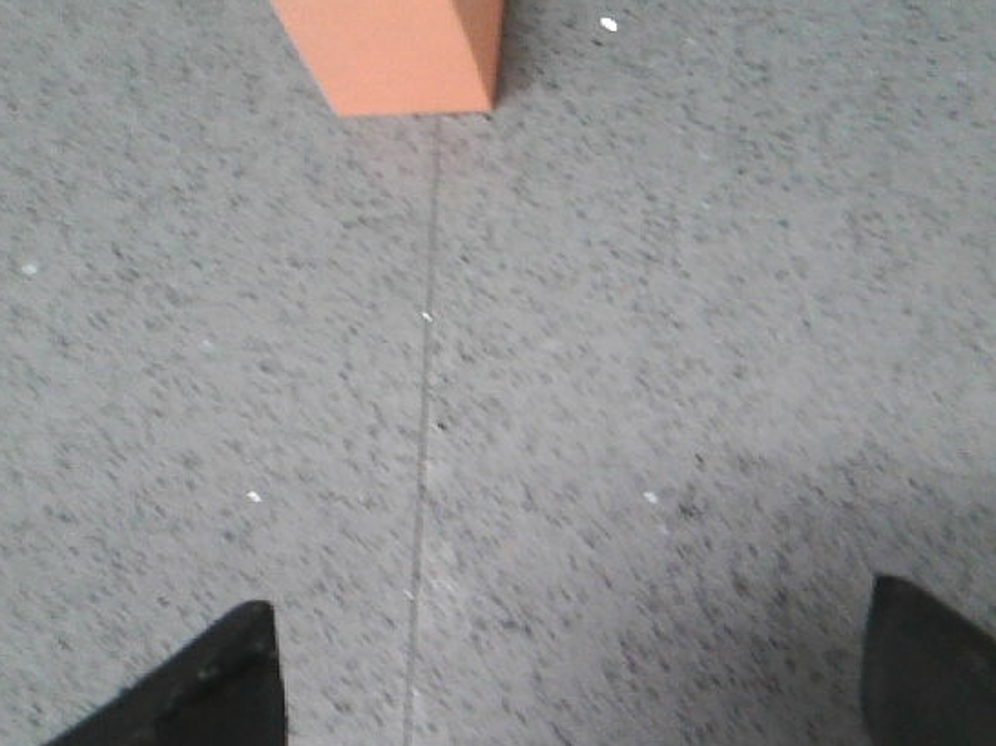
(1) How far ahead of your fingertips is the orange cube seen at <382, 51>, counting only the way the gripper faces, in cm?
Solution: approximately 23.0 centimetres
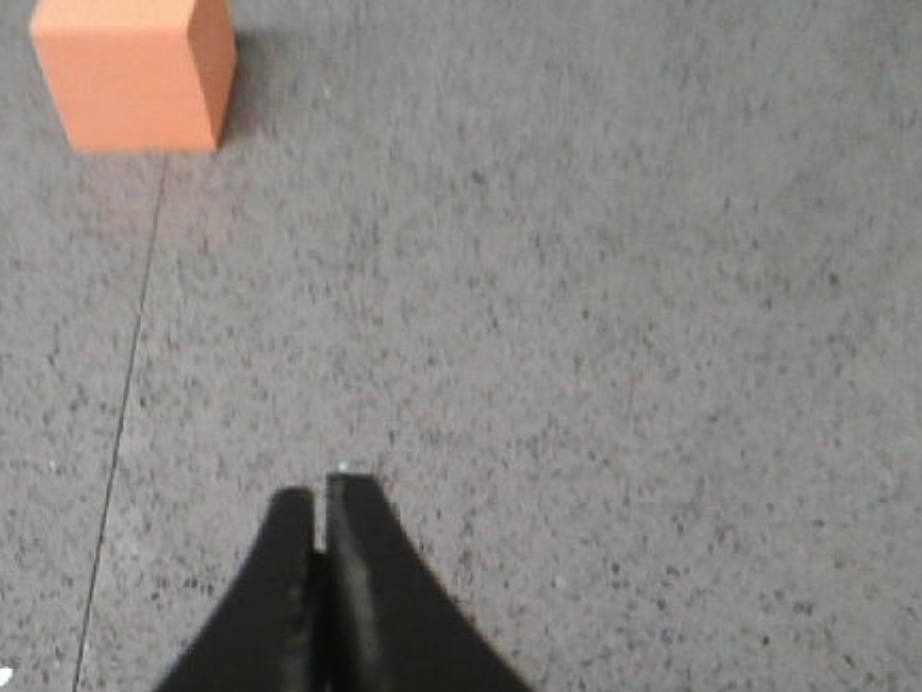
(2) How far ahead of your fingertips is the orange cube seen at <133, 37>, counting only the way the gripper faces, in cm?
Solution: approximately 29.0 centimetres
